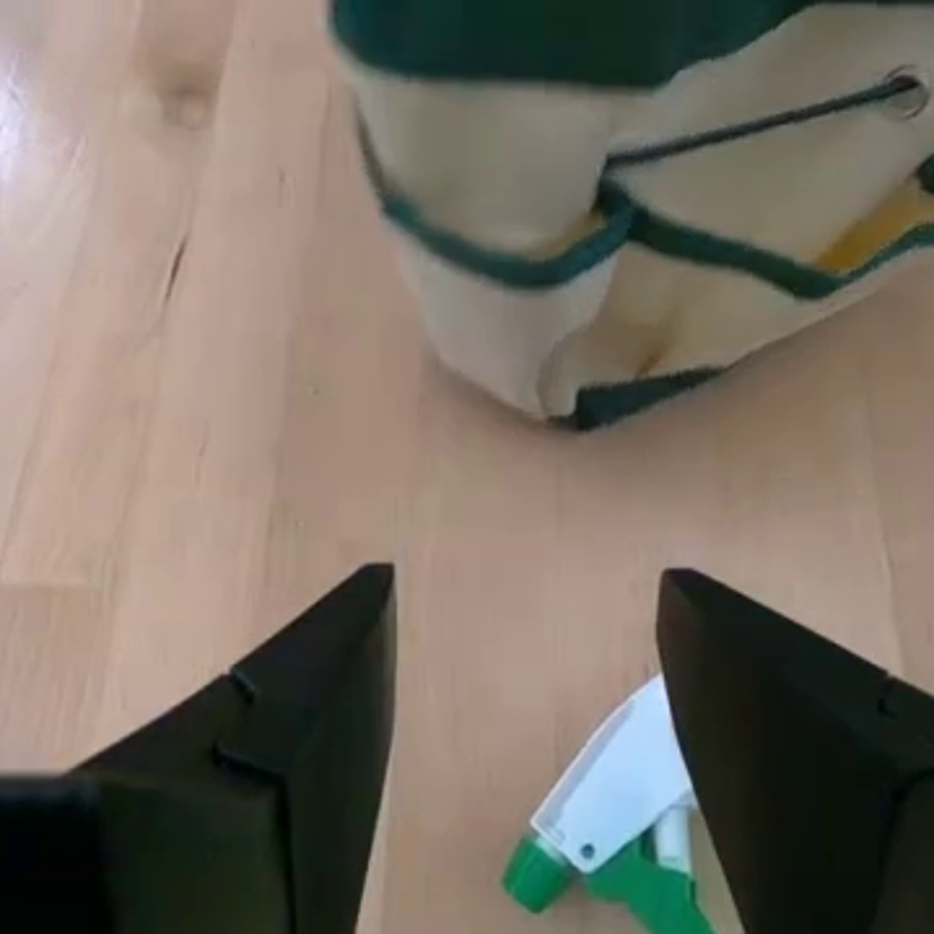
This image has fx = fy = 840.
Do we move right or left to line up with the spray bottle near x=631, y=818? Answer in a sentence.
To bring the tool in line with the spray bottle near x=631, y=818, nudge it right.
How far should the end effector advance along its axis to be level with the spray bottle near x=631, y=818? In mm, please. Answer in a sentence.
For the fingertips to be even with the spray bottle near x=631, y=818, the arm must advance 68 mm.
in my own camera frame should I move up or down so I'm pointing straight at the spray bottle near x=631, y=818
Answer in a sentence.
For pointing at the spray bottle near x=631, y=818, the required shift in the wrist image is down.
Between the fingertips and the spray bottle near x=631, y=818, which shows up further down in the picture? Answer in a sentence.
In the picture, the spray bottle near x=631, y=818 appears further down.
